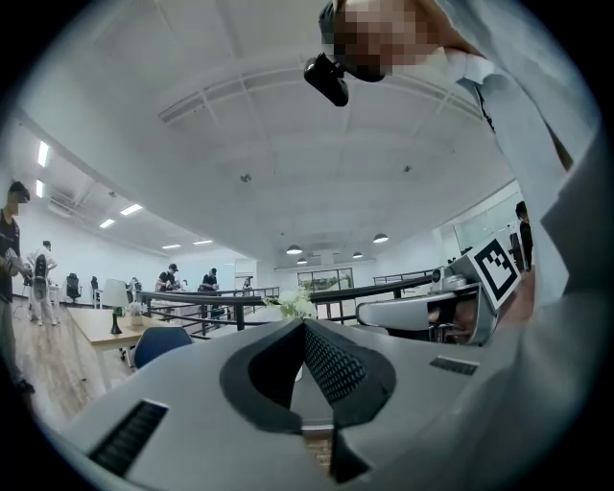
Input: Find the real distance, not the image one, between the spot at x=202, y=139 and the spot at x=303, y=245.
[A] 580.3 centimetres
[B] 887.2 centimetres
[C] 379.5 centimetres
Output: [A] 580.3 centimetres
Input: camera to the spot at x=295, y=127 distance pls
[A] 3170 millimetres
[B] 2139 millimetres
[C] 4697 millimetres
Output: [B] 2139 millimetres
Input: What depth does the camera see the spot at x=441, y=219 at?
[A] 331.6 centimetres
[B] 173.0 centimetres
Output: [A] 331.6 centimetres
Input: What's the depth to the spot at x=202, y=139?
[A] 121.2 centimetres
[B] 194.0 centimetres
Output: [B] 194.0 centimetres
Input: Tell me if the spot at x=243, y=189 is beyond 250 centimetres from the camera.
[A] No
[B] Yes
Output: [B] Yes
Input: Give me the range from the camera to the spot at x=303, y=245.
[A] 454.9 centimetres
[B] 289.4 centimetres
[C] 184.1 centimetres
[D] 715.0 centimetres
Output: [D] 715.0 centimetres
